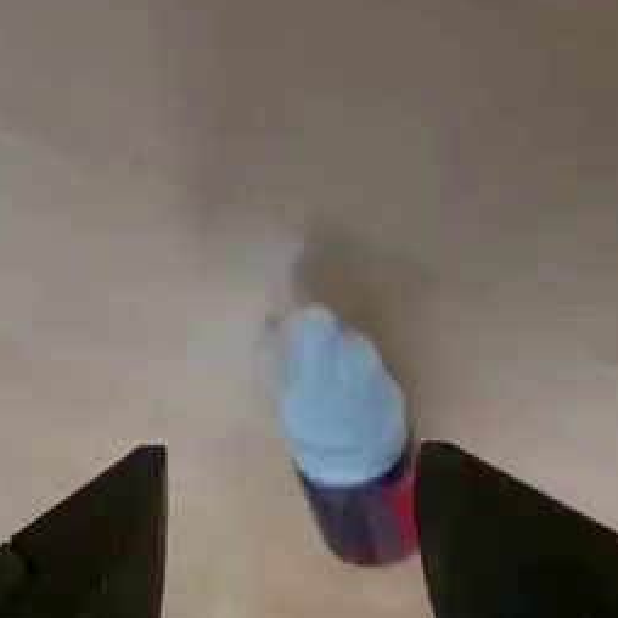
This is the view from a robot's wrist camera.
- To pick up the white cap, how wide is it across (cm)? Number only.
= 1.8
